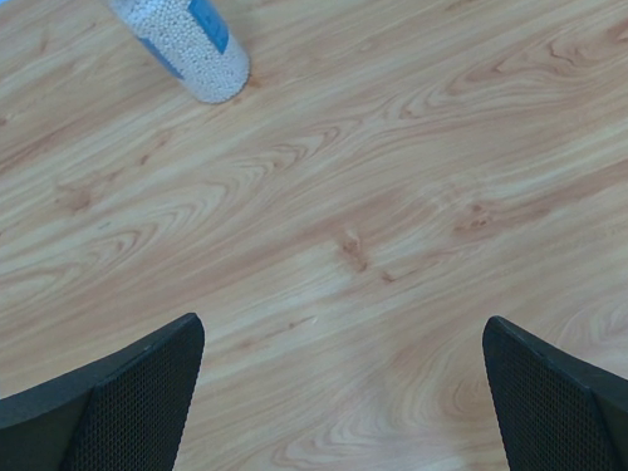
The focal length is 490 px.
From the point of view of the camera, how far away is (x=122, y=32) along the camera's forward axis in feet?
1.621

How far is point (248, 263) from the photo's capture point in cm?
37.8

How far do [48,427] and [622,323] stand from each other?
31.1 cm

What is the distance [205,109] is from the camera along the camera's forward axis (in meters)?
0.434

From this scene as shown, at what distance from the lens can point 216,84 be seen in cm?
41.0

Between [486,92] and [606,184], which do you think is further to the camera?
[486,92]

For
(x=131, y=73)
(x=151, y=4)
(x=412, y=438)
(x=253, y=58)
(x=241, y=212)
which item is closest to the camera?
(x=412, y=438)

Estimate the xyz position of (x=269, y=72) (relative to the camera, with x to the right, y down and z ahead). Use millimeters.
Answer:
(-37, -138, 424)

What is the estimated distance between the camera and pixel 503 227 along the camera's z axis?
0.324 metres

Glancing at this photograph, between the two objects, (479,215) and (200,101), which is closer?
(479,215)

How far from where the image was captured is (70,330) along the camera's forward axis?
1.350ft

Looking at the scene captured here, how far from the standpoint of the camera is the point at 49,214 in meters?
0.456

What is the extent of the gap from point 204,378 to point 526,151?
0.928 ft

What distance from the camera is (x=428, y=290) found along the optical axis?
32.8 centimetres

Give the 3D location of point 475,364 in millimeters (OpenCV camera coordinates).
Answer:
(104, 83, 304)

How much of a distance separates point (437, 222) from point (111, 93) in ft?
1.085

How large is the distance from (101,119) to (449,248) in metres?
0.340

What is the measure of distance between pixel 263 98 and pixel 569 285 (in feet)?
0.911

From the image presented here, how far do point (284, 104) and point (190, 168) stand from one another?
9.5cm

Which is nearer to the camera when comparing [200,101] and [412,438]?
[412,438]

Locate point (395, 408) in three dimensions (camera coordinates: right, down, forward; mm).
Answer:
(53, 113, 312)

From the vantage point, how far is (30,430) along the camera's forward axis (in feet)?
0.230

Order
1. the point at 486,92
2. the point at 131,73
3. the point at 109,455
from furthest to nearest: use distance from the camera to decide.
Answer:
the point at 131,73 > the point at 486,92 > the point at 109,455
